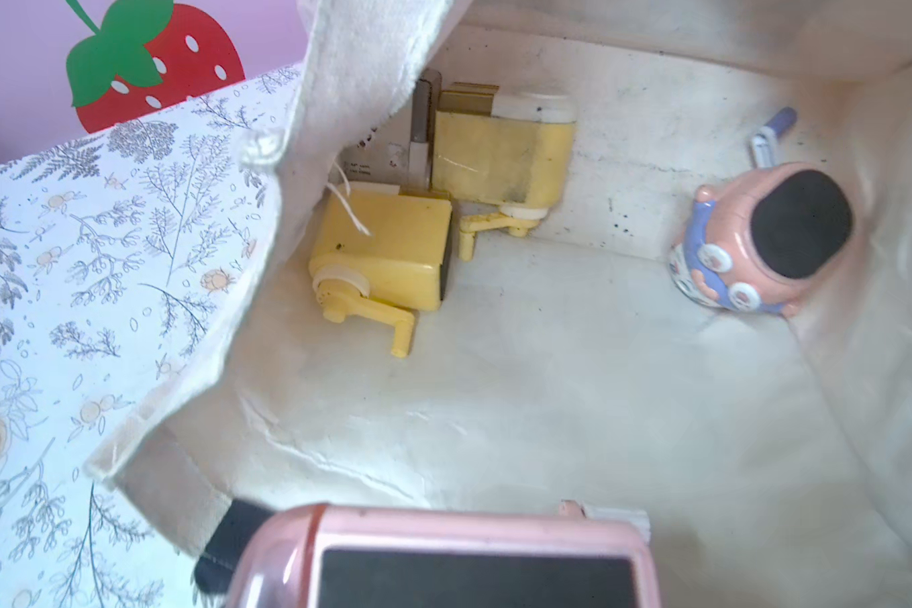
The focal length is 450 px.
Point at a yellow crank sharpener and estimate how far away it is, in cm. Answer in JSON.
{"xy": [504, 135], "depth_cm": 27.2}
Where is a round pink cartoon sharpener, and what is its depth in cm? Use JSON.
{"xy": [768, 233], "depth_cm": 23.6}
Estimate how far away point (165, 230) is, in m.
0.345
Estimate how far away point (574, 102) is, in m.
0.274
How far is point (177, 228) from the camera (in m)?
0.346
